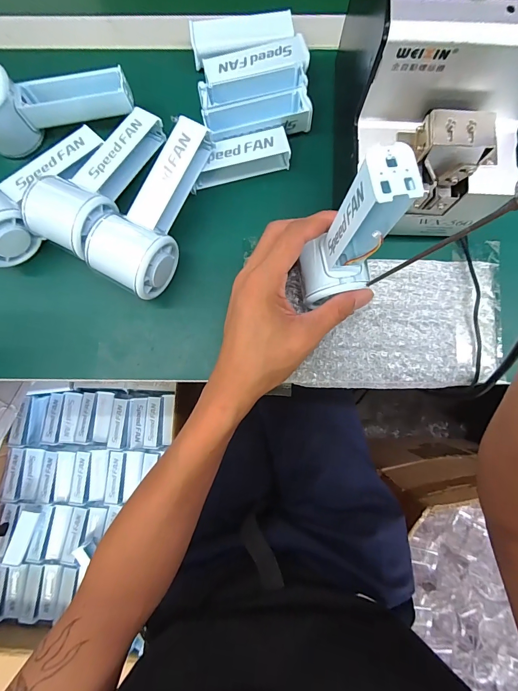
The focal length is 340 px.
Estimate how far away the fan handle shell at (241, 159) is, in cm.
32.8
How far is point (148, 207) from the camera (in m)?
0.274
